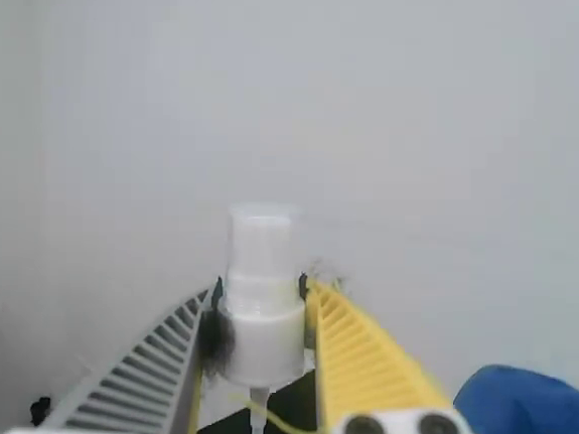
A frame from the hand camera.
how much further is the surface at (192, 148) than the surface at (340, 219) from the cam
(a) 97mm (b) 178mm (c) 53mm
(a)

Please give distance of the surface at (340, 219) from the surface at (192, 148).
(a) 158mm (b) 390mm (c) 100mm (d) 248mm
(d)

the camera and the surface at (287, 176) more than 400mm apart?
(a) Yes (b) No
(a)

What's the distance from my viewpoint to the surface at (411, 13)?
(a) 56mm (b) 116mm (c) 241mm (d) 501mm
(d)

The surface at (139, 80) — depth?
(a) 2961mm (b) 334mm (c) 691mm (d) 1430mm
(c)

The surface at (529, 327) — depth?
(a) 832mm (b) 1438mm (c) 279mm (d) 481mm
(d)

